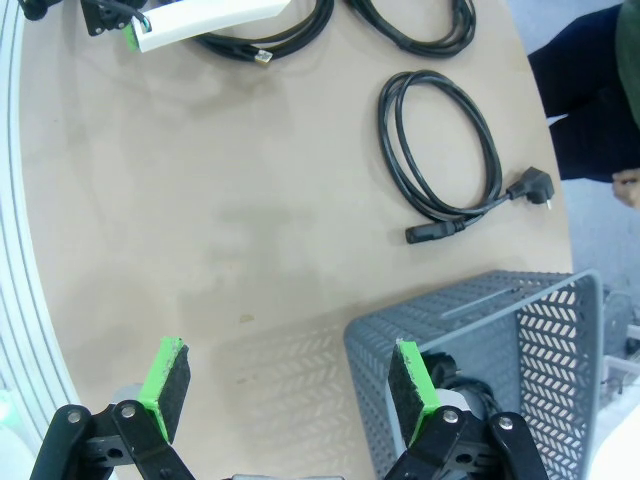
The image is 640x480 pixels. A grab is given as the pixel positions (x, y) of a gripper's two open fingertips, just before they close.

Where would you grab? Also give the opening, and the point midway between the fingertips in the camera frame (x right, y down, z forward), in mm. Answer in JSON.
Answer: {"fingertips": [[474, 142], [493, 133]], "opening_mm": 32, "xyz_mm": [178, -119, 358]}

